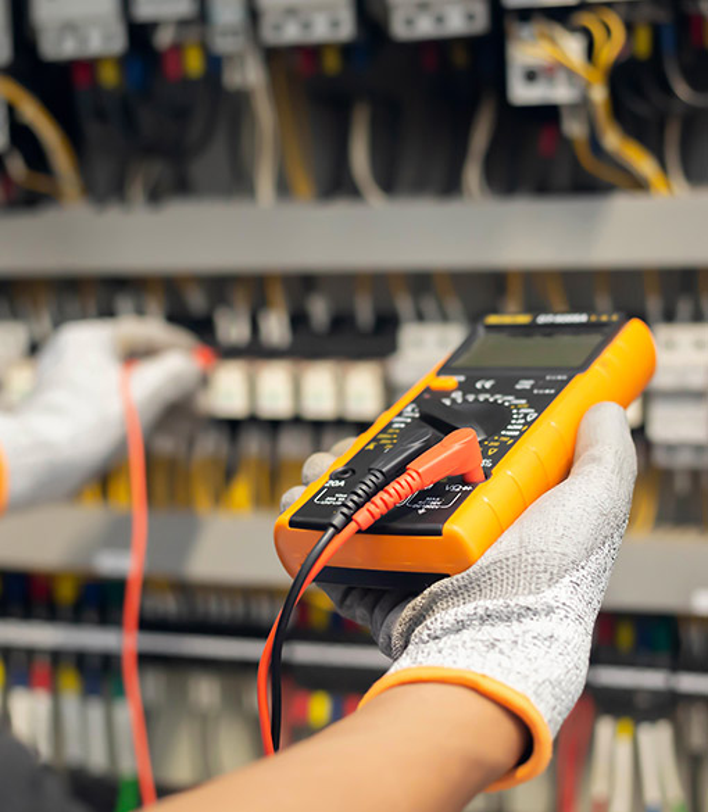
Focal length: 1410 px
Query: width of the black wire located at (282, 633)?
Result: about 4 mm
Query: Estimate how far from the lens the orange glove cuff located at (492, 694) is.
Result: about 569 mm
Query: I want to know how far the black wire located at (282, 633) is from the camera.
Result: about 608 mm
